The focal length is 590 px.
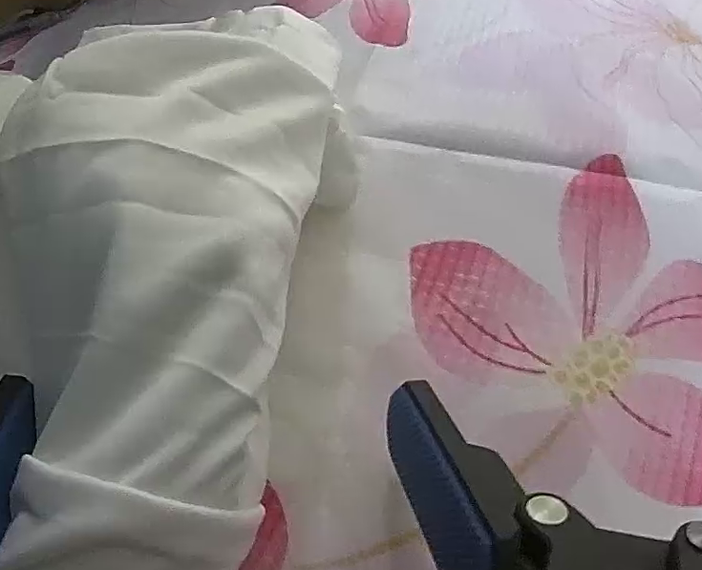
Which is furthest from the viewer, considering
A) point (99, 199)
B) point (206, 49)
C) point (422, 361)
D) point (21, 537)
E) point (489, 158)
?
point (489, 158)

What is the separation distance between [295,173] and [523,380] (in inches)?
2.81

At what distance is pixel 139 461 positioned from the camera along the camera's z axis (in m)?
0.09

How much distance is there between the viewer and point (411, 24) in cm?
22.5

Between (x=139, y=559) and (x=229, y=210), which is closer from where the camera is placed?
(x=139, y=559)

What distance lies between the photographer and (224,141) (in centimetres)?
11.2

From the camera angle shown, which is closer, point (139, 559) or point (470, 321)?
point (139, 559)

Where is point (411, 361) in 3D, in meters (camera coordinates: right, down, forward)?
(0.015, 0.018, 0.142)

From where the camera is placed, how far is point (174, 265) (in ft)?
0.33

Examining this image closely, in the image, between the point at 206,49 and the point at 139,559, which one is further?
the point at 206,49

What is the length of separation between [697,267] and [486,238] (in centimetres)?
6.1

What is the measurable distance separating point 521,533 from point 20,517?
0.258 ft

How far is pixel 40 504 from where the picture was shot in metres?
0.08

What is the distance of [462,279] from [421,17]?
0.420ft

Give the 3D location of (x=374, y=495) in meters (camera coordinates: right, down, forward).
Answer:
(0.007, 0.046, 0.125)

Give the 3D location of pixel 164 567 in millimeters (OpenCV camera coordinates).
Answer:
(-29, 49, 89)

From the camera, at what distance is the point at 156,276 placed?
0.10m

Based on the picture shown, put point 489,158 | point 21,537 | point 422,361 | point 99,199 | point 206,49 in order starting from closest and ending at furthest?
point 21,537 → point 99,199 → point 206,49 → point 422,361 → point 489,158

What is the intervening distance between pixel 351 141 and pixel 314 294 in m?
0.06

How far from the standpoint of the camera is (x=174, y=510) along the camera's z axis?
0.09m

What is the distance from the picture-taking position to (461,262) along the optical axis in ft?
0.52

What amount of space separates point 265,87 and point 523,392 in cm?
9.1

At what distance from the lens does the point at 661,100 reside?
17.4 centimetres
